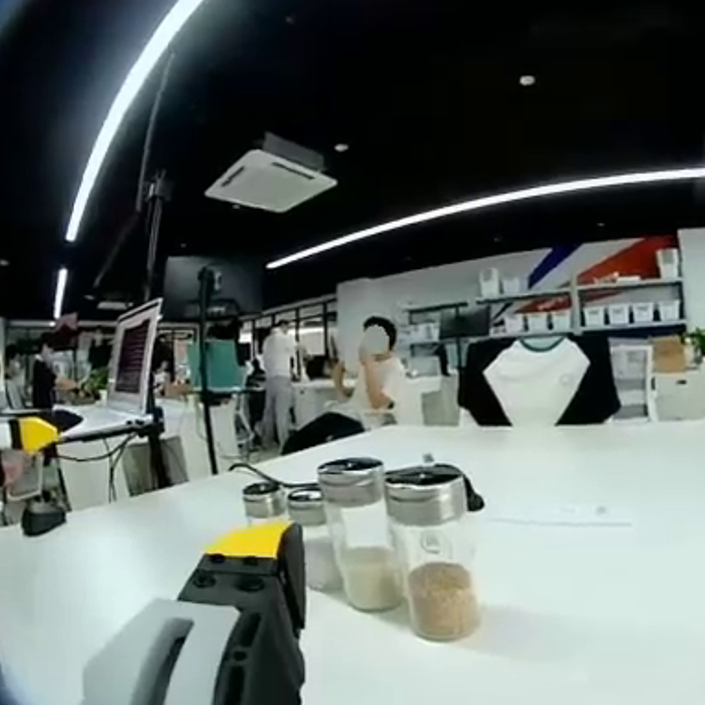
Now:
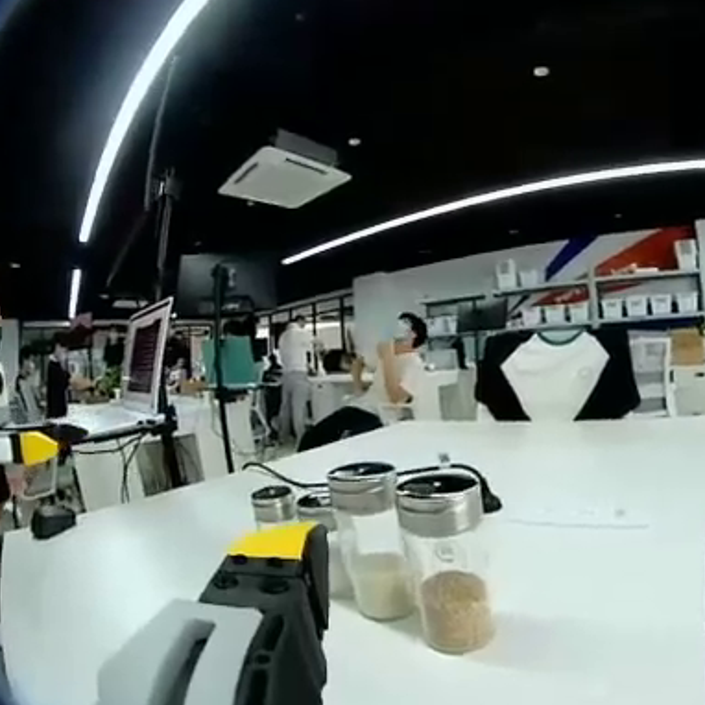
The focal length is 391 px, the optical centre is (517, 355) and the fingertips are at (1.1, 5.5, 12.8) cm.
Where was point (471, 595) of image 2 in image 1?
[457, 584]
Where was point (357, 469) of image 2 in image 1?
[346, 464]
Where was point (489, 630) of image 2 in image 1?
[475, 618]
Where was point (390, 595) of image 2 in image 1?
[378, 586]
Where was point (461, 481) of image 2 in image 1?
[446, 475]
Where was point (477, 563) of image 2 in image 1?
[462, 555]
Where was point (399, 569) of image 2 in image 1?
[386, 561]
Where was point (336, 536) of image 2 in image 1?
[326, 529]
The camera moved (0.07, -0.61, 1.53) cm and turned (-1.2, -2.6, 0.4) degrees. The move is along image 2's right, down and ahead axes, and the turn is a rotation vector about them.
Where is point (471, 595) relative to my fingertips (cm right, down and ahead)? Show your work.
In image 1: (457, 584)
Lens distortion: too large to triangulate
Estimated depth ≈ 21.7 cm
Right of the camera ≈ -3.0 cm
Down from the camera ≈ 15.5 cm
Offset = (right, down, depth) - fingertips = (-3.0, 15.5, 21.7) - (1.1, 5.5, 12.8) = (-4.1, 10.0, 8.9) cm
Between the fingers? no
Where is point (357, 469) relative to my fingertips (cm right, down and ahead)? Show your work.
In image 1: (346, 464)
Lens distortion: large, but it mostly cancels out here
With the camera's turn undone = (346, 464) rotated by (1.2, 2.6, -0.4) degrees = (368, 454)
Parallax in y = 454 - 469 = -15 px
Pixels from centre = 454 - 355 = 99 px
Depth = (focal length * move down - pixels from centre * move ahead) / parallax = (391 * (-0.61) - 99 * 1.53) / (-15) = (-238.51 - 151.47) / (-15) = -389.98 / (-15) = 26.0 cm
Right of the camera ≈ -11.8 cm
Down from the camera ≈ 8.3 cm
Offset = (right, down, depth) - fingertips = (-11.8, 8.3, 26.0) - (1.1, 5.5, 12.8) = (-12.9, 2.8, 13.2) cm
Between the fingers? no
